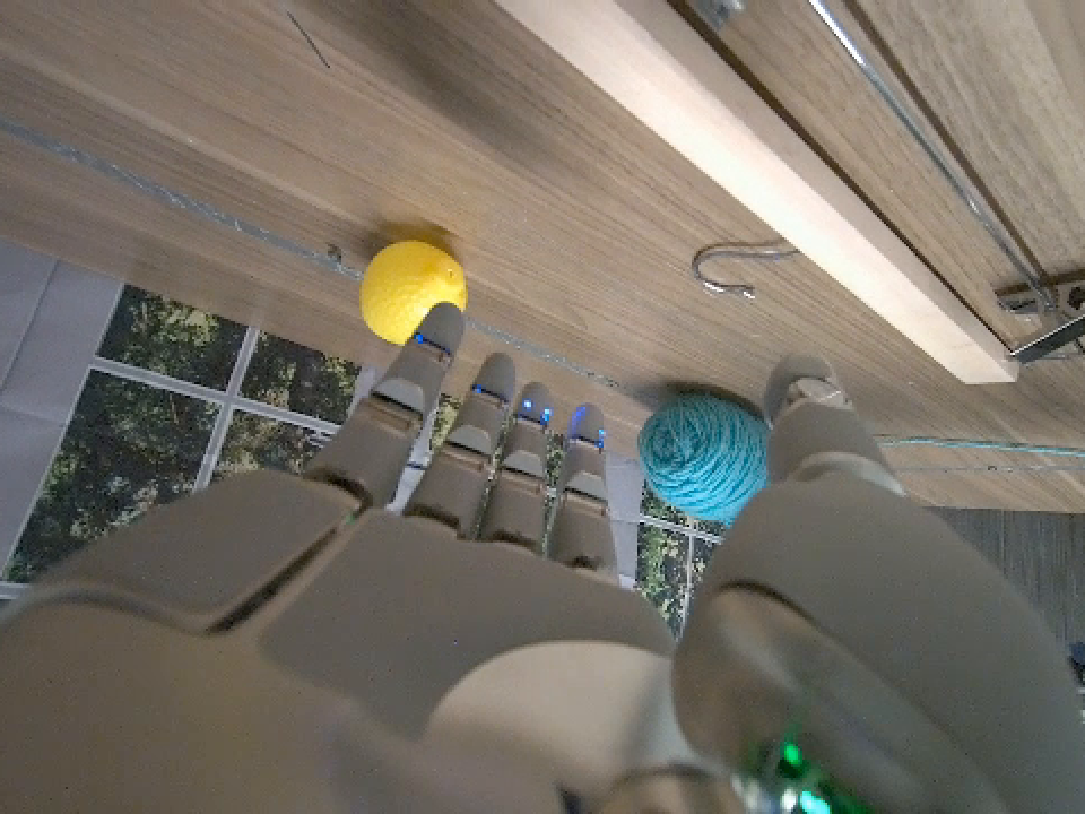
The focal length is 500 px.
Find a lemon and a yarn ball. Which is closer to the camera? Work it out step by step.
Lemon: pixel (414, 279), depth ≈ 29.3 cm
Yarn ball: pixel (699, 439), depth ≈ 43.6 cm
Comparison: 29.3 < 43.6
Closer: lemon
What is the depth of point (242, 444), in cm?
55.0
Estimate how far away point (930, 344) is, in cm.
29.1
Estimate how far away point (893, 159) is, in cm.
19.6
